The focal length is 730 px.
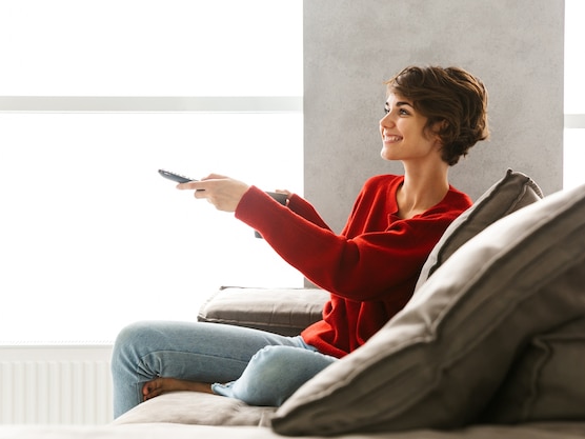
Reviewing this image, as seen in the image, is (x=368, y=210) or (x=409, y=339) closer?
(x=409, y=339)

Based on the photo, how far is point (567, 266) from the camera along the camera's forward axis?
2.43 ft

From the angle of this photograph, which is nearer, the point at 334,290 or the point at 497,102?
the point at 334,290

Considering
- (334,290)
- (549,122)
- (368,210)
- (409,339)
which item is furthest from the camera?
(549,122)

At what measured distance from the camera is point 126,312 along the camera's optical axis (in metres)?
3.02

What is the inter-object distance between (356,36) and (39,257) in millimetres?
1551

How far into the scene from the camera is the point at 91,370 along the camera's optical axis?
107 inches

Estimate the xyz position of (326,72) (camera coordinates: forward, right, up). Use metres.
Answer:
(2.70, 0.13, 0.55)

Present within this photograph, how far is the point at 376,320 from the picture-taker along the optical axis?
5.75ft

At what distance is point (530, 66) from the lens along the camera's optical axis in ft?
8.74

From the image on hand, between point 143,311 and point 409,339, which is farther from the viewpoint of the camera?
point 143,311

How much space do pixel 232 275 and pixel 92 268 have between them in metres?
0.57

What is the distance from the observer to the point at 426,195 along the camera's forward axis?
189 centimetres

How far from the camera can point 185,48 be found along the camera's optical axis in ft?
9.53

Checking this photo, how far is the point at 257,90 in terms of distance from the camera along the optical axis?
2.92m

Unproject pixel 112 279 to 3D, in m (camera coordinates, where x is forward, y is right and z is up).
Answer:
(3.00, -0.74, -0.25)

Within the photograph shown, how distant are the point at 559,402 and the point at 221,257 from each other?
228 centimetres

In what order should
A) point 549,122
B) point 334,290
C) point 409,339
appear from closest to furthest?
point 409,339 < point 334,290 < point 549,122

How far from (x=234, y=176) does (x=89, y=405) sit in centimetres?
102

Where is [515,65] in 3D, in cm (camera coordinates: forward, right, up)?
(266, 82, 56)

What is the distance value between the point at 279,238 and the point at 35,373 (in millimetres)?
1469

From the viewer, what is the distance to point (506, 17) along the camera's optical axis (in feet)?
8.72

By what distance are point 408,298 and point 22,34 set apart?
6.71 feet
